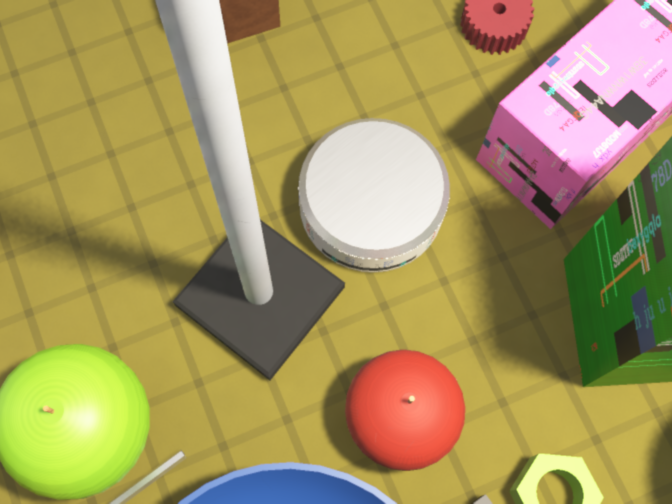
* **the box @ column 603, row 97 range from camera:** 48 cm
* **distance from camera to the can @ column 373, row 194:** 50 cm
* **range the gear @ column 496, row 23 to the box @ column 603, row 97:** 11 cm
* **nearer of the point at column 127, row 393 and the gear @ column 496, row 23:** the point at column 127, row 393
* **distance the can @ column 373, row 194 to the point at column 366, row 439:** 14 cm
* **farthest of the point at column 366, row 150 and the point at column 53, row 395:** the point at column 366, row 150
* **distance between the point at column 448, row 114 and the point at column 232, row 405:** 22 cm
